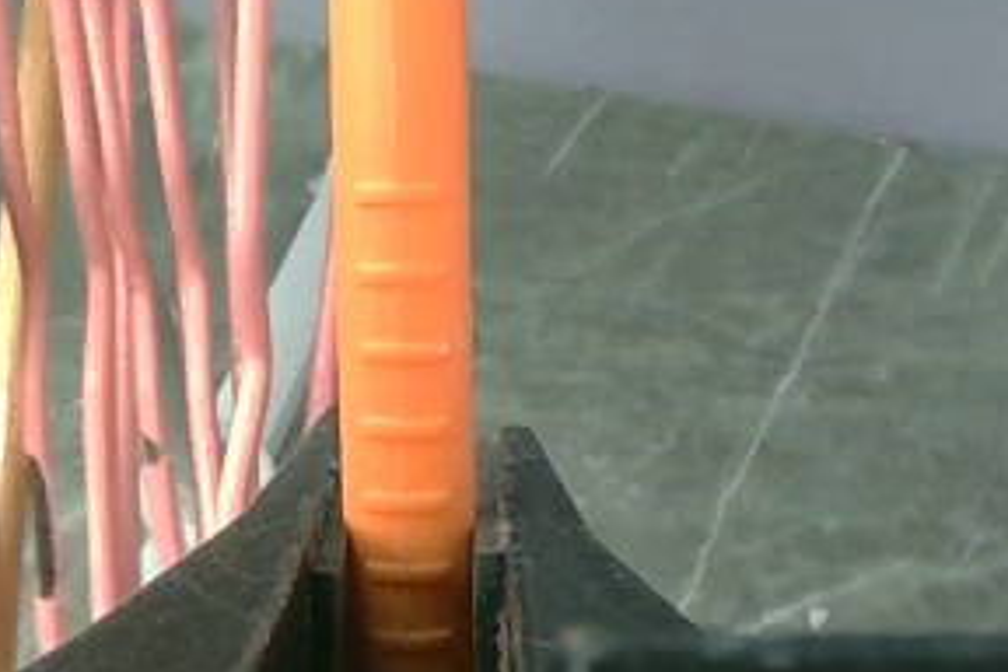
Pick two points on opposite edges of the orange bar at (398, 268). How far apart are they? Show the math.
Actual size ≈ 1.1 cm
Edge pixels: (339, 270), (472, 267)
Apparent size = √((472 − 339)² + (270 − 267)²) = 133 px
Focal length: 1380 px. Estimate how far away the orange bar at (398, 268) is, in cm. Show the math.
Distance from the camera = focal length × actual size / apparent size = 1380 × 1.1 / 133 = 11.4 cm
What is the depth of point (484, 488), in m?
0.118
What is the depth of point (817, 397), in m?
0.606
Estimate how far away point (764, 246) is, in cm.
65.2
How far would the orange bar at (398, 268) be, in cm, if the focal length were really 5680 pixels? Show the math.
Distance from the camera = focal length × actual size / apparent size = 5680 × 1.1 / 133 = 47.0 cm
